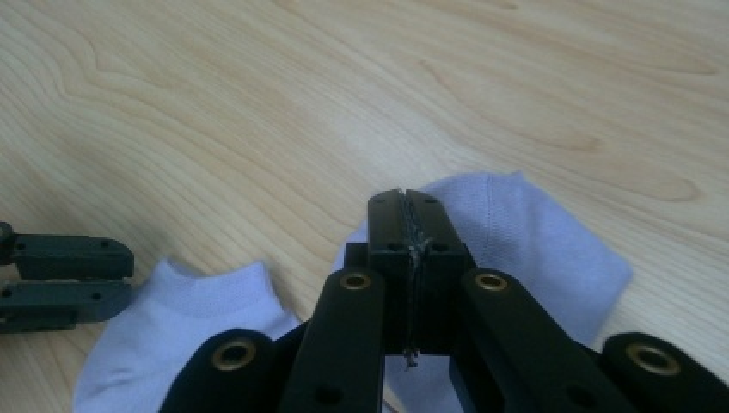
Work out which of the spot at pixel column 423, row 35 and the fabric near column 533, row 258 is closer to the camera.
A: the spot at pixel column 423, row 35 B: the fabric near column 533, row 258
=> B
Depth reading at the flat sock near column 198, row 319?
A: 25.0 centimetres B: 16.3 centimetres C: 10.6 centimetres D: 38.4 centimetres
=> B
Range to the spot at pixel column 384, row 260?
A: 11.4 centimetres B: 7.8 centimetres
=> B
